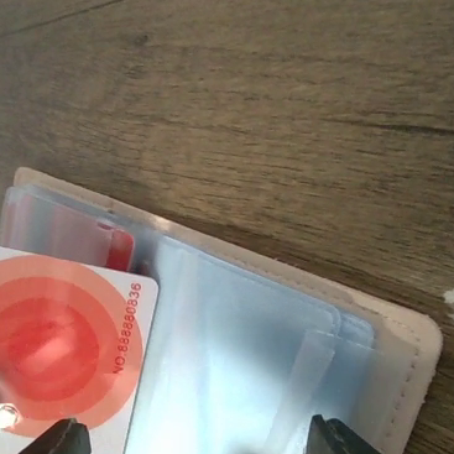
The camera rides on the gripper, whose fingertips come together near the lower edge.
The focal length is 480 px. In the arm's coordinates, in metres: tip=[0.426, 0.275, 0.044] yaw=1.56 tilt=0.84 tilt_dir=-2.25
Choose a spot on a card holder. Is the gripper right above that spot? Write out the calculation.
Card holder: pixel (262, 345)
Where the gripper would land: (254, 428)
Error right in the image ≈ 0.002 m
Error up in the image ≈ 0.019 m
Image right, in the arm's axes = (cos(yaw), sin(yaw)) = (cos(1.56), sin(1.56)) = (0.011, 1.000)
Image up, in the arm's axes = (-sin(yaw), cos(yaw)) = (-1.000, 0.011)
Move = error right × image right + error up × image up = 0.002 × (0.011, 1.000) + 0.019 × (-1.000, 0.011) = (-0.019, 0.002) m
Target = tip + move = (0.426, 0.275) + (-0.019, 0.002) = (0.407, 0.277) m
Distance to move = √((-0.019)² + 0.002²) = 0.019 m
Lined up (within 0.02 m)? 0.019 < 0.02, so yes
